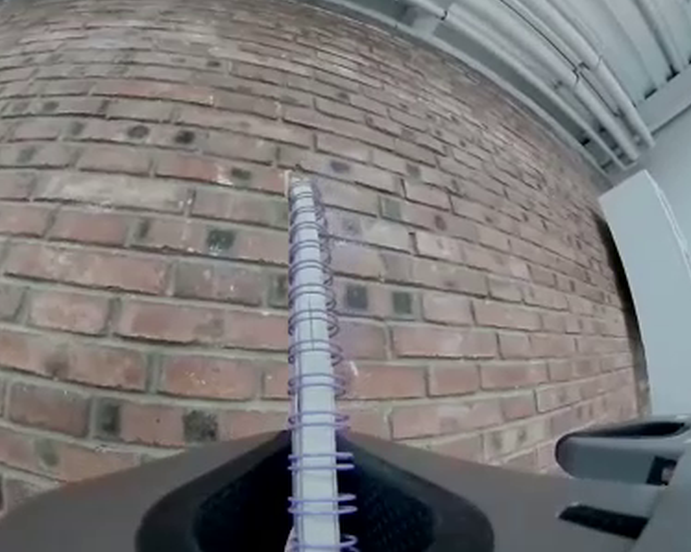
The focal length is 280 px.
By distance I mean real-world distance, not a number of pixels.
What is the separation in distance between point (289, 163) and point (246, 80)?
0.236 metres

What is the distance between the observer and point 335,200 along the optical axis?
449mm

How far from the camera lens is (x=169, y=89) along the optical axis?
0.401m

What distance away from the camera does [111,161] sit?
31.6cm

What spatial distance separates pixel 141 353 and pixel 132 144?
1.045 ft

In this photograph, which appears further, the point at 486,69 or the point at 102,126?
the point at 486,69

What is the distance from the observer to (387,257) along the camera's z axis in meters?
0.449

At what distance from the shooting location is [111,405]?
0.224m

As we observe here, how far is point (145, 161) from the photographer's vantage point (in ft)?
1.109

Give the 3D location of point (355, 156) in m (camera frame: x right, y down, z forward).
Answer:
(0.022, -0.228, 0.511)

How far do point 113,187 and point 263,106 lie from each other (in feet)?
0.997

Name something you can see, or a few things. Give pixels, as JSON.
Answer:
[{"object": "notebook", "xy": [313, 377]}]

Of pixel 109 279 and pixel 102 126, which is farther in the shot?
pixel 102 126

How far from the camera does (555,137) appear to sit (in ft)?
4.261

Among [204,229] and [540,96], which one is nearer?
[204,229]

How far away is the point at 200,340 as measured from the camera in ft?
0.957

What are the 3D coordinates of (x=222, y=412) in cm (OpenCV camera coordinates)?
(-13.7, 15.4, 27.4)

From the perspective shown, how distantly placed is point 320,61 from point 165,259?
618mm
